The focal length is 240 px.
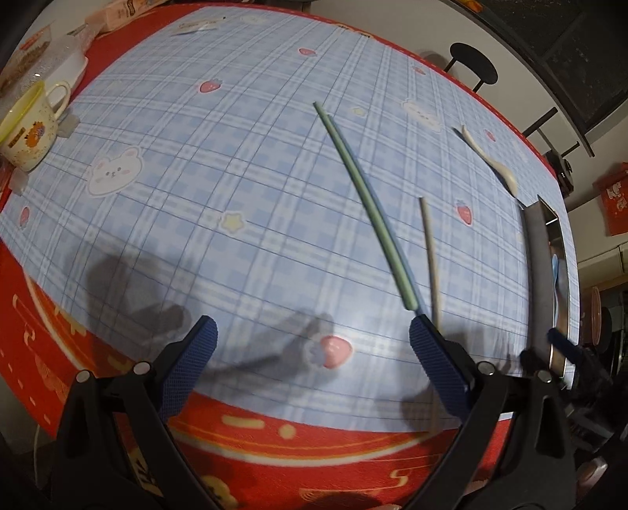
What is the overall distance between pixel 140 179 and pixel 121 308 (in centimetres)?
10.7

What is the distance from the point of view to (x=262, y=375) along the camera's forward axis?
0.14 meters

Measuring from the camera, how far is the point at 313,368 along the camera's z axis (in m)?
0.15

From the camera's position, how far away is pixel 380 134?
235 millimetres

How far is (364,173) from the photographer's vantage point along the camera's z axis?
0.680 feet

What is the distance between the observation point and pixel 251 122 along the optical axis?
201 mm

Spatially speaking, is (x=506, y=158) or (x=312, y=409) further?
(x=506, y=158)

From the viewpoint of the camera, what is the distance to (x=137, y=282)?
0.14m

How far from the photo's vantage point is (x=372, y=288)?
7.13 inches

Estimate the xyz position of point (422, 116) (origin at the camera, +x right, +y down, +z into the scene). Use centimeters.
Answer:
(14.9, -18.6, 27.1)

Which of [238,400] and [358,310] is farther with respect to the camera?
[358,310]

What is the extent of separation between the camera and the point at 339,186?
7.92 inches

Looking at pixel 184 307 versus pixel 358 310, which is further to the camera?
pixel 358 310

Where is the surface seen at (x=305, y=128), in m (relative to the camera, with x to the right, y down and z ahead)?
(-0.008, -0.119, 0.213)

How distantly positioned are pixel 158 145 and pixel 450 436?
393 millimetres

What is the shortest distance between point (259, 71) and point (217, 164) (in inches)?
6.05

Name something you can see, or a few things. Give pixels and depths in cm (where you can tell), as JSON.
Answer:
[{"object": "black stool", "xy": [473, 66]}, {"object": "beige chopstick", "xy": [429, 255], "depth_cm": 20.3}, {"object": "cream mug", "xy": [29, 133]}, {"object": "cream spoon", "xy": [495, 164], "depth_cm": 27.6}, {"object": "steel tray", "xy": [535, 266]}]

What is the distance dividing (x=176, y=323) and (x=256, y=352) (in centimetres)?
5.9
